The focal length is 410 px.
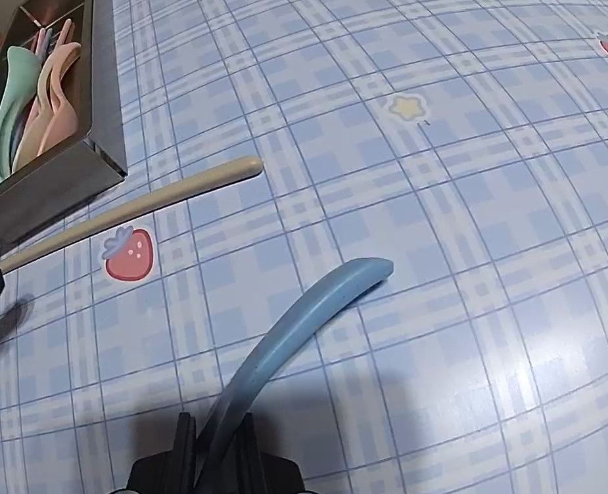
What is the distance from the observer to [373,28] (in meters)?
0.193

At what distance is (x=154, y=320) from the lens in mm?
146

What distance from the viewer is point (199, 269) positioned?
151 mm

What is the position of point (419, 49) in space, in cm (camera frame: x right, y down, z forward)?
(6.2, -10.0, 18.1)

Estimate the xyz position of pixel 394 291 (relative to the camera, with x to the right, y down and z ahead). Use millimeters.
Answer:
(31, 14, 134)

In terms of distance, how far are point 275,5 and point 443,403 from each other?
0.750 ft

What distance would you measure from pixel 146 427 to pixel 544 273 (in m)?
0.155

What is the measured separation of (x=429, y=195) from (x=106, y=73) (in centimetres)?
18.2

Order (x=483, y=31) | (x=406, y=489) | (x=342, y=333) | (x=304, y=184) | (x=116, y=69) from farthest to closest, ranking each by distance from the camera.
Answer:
(x=116, y=69)
(x=483, y=31)
(x=304, y=184)
(x=342, y=333)
(x=406, y=489)

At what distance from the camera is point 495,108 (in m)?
0.159

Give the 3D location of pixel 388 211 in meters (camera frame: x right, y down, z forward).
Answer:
(0.031, -0.014, 0.147)

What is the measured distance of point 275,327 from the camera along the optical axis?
4.93 inches

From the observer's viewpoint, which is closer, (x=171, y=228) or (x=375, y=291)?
(x=375, y=291)

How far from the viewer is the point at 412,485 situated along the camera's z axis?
0.349 feet

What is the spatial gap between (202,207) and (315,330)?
0.073m

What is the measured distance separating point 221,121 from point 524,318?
15.1 cm

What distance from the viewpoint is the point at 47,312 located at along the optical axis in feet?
0.519

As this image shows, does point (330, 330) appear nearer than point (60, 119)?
Yes

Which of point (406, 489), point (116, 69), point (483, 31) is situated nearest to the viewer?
point (406, 489)

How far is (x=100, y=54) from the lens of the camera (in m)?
0.200

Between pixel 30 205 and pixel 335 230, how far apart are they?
14.3 centimetres

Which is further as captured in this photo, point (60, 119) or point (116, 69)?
point (116, 69)

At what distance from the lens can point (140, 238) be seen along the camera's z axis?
0.163 meters
